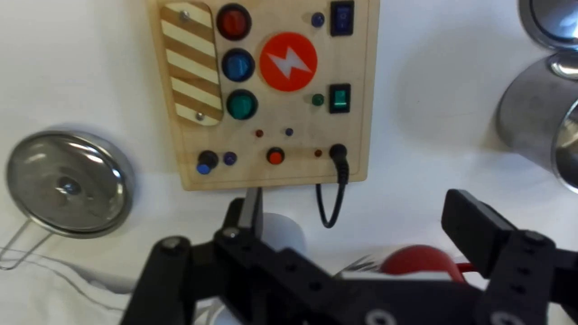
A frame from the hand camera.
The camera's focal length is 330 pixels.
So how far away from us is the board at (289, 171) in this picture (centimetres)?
Maybe 26.1 cm.
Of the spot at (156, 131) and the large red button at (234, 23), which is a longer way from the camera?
The spot at (156, 131), by depth.
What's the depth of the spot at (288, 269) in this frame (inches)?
Looks like 3.6 in.
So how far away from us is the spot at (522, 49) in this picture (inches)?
I'd estimate 10.1 in.
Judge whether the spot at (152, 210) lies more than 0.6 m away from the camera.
nope
